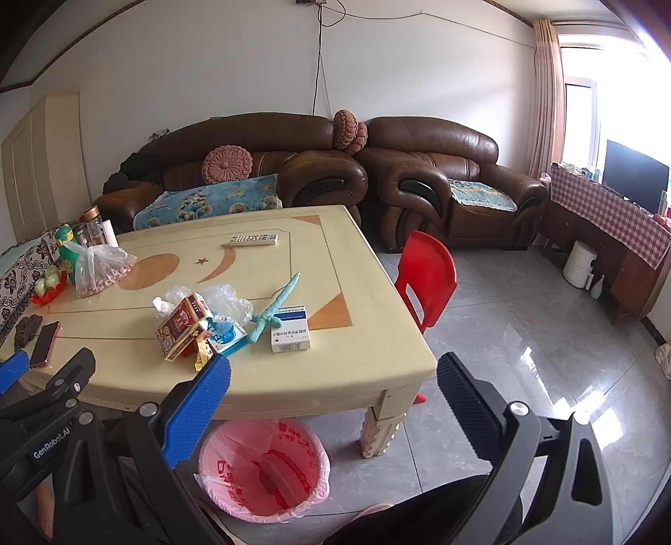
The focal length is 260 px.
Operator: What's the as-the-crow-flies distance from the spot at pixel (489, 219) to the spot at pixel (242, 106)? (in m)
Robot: 2.1
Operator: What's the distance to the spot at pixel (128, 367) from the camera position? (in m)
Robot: 0.3
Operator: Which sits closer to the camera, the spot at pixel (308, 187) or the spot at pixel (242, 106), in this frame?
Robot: spot at pixel (308, 187)
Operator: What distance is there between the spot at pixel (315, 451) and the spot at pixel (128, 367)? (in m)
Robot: 0.4
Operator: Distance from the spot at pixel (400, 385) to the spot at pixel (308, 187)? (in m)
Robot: 1.2
